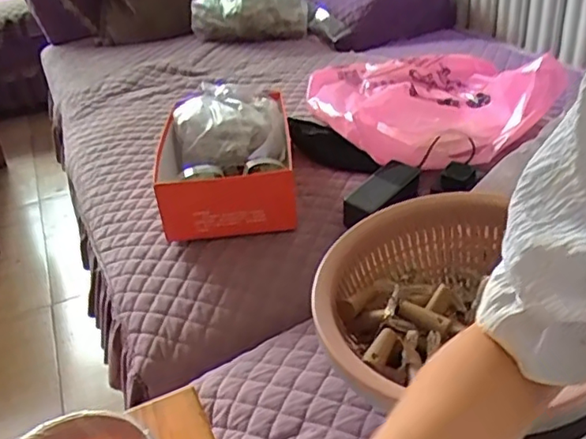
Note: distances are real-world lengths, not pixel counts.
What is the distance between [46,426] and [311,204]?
0.558 m

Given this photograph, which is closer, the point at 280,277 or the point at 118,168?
the point at 280,277

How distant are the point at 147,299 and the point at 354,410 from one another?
343 mm

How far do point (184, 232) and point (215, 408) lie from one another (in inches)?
10.49

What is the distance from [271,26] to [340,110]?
50.1 centimetres

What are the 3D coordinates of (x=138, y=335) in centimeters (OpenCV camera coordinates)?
(-20.1, 15.2, 77.8)

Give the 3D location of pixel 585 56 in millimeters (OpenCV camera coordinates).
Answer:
(602, -335, 1237)

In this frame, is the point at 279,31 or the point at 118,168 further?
the point at 279,31

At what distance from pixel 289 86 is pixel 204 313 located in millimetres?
636

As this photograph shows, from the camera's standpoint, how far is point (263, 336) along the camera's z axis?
747mm

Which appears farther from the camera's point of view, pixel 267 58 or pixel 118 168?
pixel 267 58

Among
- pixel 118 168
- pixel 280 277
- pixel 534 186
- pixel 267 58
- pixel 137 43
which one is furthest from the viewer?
pixel 137 43

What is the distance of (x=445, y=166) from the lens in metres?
0.896

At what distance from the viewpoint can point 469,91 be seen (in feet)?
3.634

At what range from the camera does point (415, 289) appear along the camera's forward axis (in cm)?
61.5

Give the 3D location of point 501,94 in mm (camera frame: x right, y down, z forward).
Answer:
(345, -207, 996)

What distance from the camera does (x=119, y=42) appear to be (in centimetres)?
158.7

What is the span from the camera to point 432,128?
94.7cm

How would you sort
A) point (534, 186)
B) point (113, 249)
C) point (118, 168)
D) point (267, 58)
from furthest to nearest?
point (267, 58)
point (118, 168)
point (113, 249)
point (534, 186)

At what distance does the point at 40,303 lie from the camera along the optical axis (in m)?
1.512

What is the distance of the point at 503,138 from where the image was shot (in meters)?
0.924

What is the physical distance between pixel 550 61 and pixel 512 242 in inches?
25.50

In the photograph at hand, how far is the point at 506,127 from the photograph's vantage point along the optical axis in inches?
36.72
